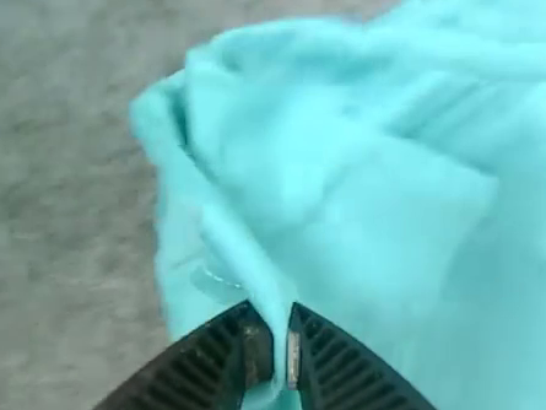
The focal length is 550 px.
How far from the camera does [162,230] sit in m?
0.153

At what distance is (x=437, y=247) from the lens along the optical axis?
0.499ft

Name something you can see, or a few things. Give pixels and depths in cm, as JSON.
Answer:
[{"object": "teal shirt", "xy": [403, 174], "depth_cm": 14.7}]

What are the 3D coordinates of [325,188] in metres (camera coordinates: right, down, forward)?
(0.014, -0.004, 0.146)

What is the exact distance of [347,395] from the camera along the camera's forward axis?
3.85 inches

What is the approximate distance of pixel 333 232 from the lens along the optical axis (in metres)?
0.149

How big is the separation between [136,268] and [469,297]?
0.315 ft

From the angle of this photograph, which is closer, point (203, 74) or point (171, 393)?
point (171, 393)

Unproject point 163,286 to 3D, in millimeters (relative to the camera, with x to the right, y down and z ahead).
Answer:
(-30, 23, 157)

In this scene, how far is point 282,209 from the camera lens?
0.146 meters

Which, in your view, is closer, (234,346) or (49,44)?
(234,346)

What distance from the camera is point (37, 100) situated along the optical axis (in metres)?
0.152

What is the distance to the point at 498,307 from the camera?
0.511 feet

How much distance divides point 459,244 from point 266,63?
7.2 centimetres

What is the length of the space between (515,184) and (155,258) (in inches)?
4.07

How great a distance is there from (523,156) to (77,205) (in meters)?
0.123

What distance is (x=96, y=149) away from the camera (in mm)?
156

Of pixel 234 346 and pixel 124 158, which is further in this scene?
pixel 124 158
